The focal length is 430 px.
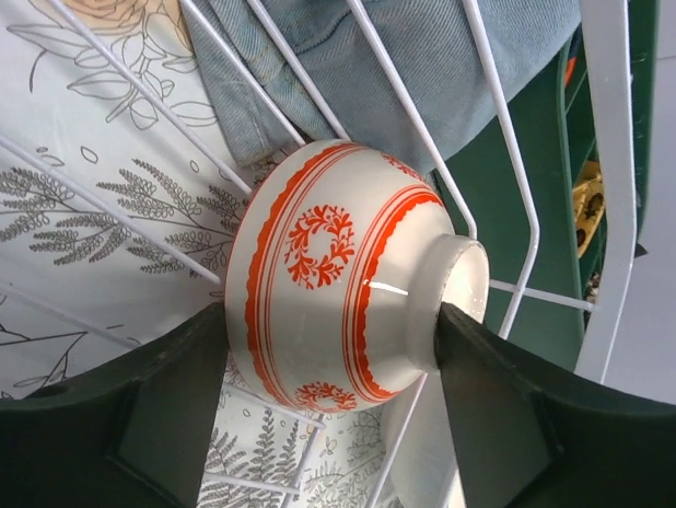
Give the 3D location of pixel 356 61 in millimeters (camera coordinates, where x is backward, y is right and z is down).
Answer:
(-146, 6, -65)

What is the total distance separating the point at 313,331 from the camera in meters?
0.131

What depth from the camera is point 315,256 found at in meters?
0.130

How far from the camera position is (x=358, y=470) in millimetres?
262

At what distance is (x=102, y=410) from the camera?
0.067m

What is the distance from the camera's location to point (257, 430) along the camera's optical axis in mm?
193

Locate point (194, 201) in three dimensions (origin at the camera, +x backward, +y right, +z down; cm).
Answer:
(-15.3, -5.1, -1.9)

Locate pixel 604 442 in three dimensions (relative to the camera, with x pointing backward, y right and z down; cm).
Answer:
(-5.4, 3.4, 2.4)

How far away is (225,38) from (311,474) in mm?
209

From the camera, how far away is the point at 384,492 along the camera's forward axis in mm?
290

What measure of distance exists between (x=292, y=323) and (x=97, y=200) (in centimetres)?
6.5

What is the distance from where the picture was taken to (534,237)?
0.198 m

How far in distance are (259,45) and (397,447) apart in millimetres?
205

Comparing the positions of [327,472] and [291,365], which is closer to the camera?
[291,365]

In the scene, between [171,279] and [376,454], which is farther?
[376,454]

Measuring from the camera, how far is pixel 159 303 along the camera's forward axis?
0.149 meters

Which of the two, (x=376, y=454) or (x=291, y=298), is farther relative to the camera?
(x=376, y=454)

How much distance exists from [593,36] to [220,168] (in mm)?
122

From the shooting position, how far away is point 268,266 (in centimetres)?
13.3

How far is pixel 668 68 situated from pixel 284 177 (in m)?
0.555

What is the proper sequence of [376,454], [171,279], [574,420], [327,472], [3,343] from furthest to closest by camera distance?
[376,454] > [327,472] > [171,279] > [3,343] > [574,420]

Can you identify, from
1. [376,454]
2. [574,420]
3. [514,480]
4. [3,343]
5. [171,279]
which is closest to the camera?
[574,420]
